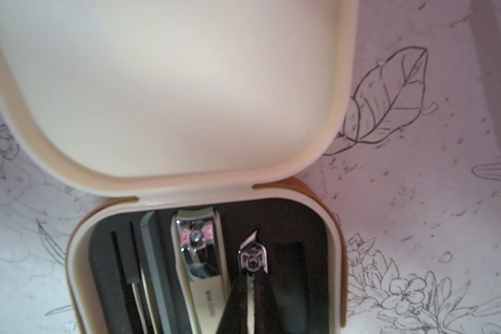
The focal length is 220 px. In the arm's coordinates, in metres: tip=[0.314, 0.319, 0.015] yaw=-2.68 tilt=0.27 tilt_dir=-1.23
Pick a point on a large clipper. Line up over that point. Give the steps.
Large clipper: at (208, 304)
Where the gripper would land: (250, 263)
Error right in the image: about -0.018 m
Error up in the image: about -0.005 m
Image right, in the arm's axes = (cos(yaw), sin(yaw)) = (cos(-2.68), sin(-2.68)) = (-0.895, -0.445)
Image up, in the arm's axes = (-sin(yaw), cos(yaw)) = (0.445, -0.895)
Move = error right * image right + error up * image up = -0.018 * (-0.895, -0.445) + (-0.005) * (0.445, -0.895) = (0.014, 0.012) m
New position = tip + move = (0.314, 0.319) + (0.014, 0.012) = (0.328, 0.331) m
Length of the move = sqrt(0.014^2 + 0.012^2) = 0.018 m
Already lined up (within 0.02 m)? 0.018 < 0.02, so yes
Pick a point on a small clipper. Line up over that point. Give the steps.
Small clipper: at (252, 256)
Where the gripper would land: (250, 263)
Error right in the image: about 0.000 m
Error up in the image: about 0.013 m
Image right, in the arm's axes = (cos(yaw), sin(yaw)) = (cos(-2.68), sin(-2.68)) = (-0.895, -0.445)
Image up, in the arm's axes = (-sin(yaw), cos(yaw)) = (0.445, -0.895)
Move = error right * image right + error up * image up = 0.000 * (-0.895, -0.445) + 0.013 * (0.445, -0.895) = (0.006, -0.012) m
New position = tip + move = (0.314, 0.319) + (0.006, -0.012) = (0.320, 0.307) m
Length of the move = sqrt(0.006^2 + (-0.012)^2) = 0.013 m
Already lined up (within 0.02 m)? 0.013 < 0.02, so yes
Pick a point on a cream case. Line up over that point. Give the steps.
Cream case: at (77, 259)
Where the gripper would land: (250, 263)
Error right in the image: about -0.068 m
Error up in the image: about 0.015 m
Image right, in the arm's axes = (cos(yaw), sin(yaw)) = (cos(-2.68), sin(-2.68)) = (-0.895, -0.445)
Image up, in the arm's axes = (-sin(yaw), cos(yaw)) = (0.445, -0.895)
Move = error right * image right + error up * image up = -0.068 * (-0.895, -0.445) + 0.015 * (0.445, -0.895) = (0.068, 0.017) m
New position = tip + move = (0.314, 0.319) + (0.068, 0.017) = (0.382, 0.336) m
Length of the move = sqrt(0.068^2 + 0.017^2) = 0.070 m
Already lined up (within 0.02 m)? 0.070 >= 0.02, so no
